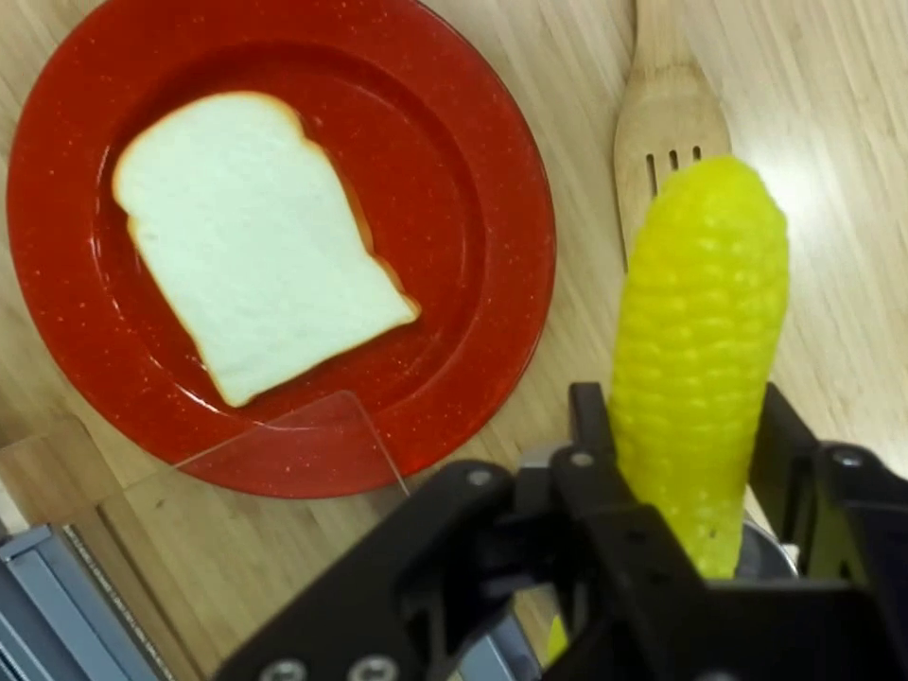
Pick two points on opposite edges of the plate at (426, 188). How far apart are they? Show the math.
Actual size ≈ 25.8 cm
Opposite edges: (12, 249), (554, 249)
Size in pixels = 554 - 12 = 542 px
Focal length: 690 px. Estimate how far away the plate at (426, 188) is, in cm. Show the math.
Distance = focal length × actual size / size in pixels = 690 × 25.8 / 542 = 32.8 cm
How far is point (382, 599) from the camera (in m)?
0.089
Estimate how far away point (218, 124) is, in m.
0.319
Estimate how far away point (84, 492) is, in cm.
35.3
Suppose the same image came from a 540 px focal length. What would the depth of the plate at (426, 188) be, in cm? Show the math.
Distance = focal length × actual size / size in pixels = 540 × 25.8 / 542 = 25.7 cm
